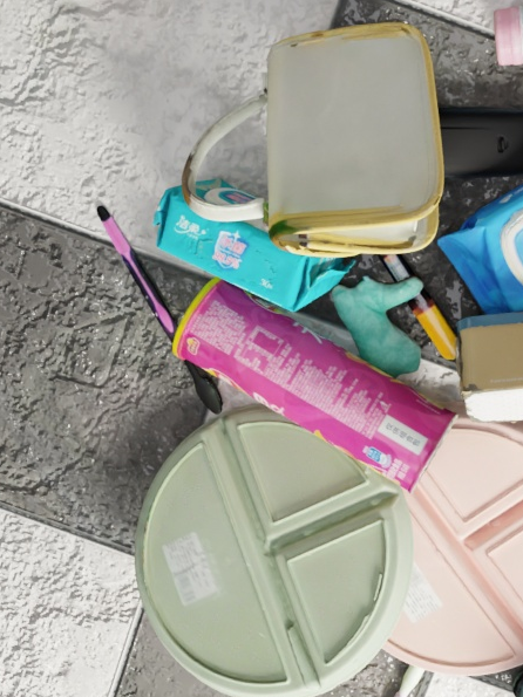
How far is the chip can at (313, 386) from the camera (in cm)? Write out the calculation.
Edges: (184, 312), (431, 457)
Real size across the line of sight ≈ 21.6 cm
Size in pixels = √((431 − 184)² + (457 − 312)²) = 286 px
Focal length ≈ 1080 px
Distance = focal length × real size ÷ size in pixels = 1080 × 21.6 ÷ 286 = 81.6 cm
